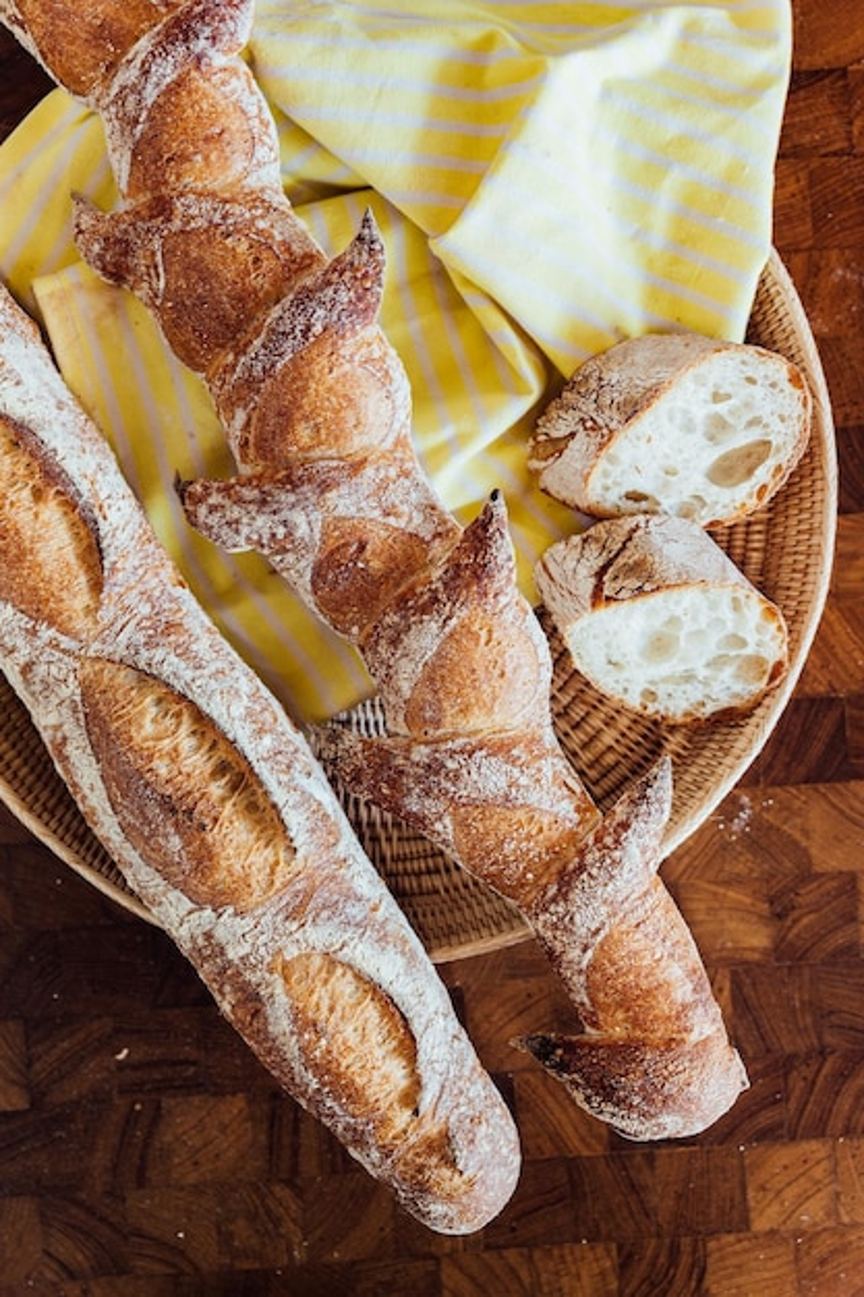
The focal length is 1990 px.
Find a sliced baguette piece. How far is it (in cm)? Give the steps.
Pixel: (674, 429)
Edge pixels: (531, 450), (811, 411)
Span in pixels = √((811 - 531)² + (450 - 411)²) = 283 px
True span ≈ 9.0 cm
Distance from the camera = focal length × true span / span in pixels = 1990 × 9.0 / 283 = 63.3 cm
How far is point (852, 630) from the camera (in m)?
0.716
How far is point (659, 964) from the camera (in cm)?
61.2
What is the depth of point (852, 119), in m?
0.706
